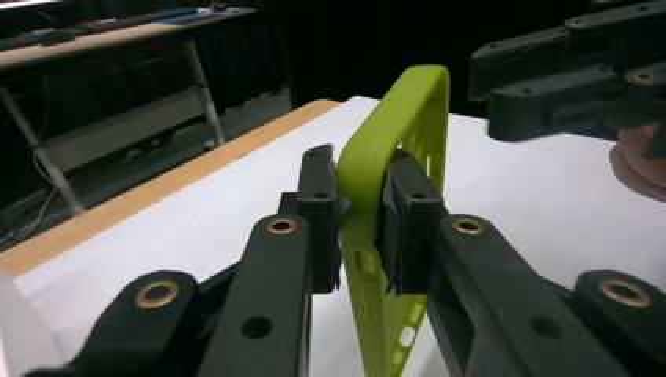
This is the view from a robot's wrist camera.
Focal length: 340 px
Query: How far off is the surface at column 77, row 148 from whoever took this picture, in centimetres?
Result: approx. 147.1 cm
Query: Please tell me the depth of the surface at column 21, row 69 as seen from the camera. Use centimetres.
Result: approx. 84.1 cm
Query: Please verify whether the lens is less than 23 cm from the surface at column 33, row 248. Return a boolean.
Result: false
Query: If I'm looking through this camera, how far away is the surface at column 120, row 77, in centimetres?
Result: approx. 162.3 cm
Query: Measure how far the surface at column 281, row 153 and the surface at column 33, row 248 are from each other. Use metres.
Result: approx. 0.308 m
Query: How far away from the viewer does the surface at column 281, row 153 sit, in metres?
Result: approx. 0.482 m
